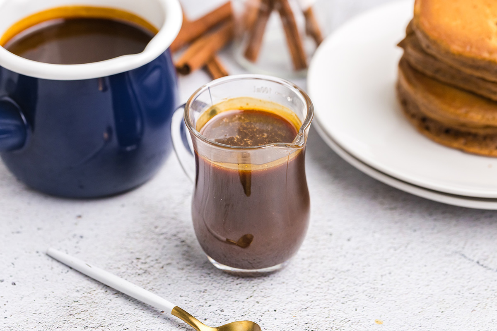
Check the length of the glass measuring pitcher. No need to be exact. Reply in plain English. -> Judging from the image, the glass measuring pitcher is about 4 inches long.
Which sits in front relative to the camera, the white spoon handle near (112, 281) or the cinnamon stick near (205, 48)? Reply in plain English. -> Of the white spoon handle near (112, 281) and the cinnamon stick near (205, 48), the shallower in depth is the white spoon handle.
